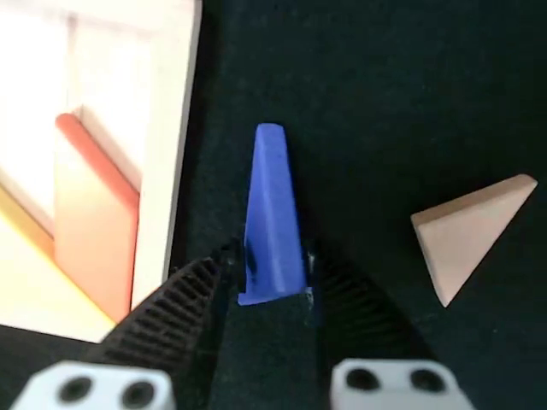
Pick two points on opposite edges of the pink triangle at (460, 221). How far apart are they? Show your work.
Real size ≈ 2.0 cm
Edge pixels: (438, 205), (492, 245)
Apparent size = sqrt((492 - 438)^2 + (245 - 205)^2) = 67 px
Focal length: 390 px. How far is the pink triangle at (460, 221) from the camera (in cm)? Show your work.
Depth = focal length * real size / apparent size = 390 * 2.0 / 67 = 11.6 cm
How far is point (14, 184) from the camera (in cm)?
12.3
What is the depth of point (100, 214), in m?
0.118
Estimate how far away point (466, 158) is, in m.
0.116
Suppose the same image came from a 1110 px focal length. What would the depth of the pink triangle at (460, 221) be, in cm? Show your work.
Depth = focal length * real size / apparent size = 1110 * 2.0 / 67 = 33.1 cm
